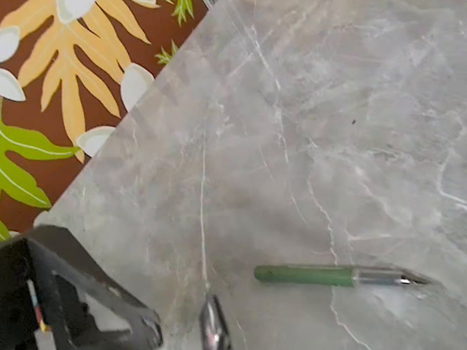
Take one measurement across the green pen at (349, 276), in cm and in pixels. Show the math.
True size ≈ 11.7 cm
Endpoints: (254, 275), (424, 277)
Apparent size = √((424 − 254)² + (277 − 275)²) = 170 px
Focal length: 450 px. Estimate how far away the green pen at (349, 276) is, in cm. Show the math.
Depth = focal length × true size ÷ apparent size = 450 × 11.7 ÷ 170 = 31.0 cm
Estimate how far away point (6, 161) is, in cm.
64.1
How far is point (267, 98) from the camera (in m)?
0.48
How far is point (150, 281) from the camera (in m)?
0.42
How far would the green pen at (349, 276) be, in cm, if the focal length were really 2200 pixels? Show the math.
Depth = focal length × true size ÷ apparent size = 2200 × 11.7 ÷ 170 = 151.4 cm
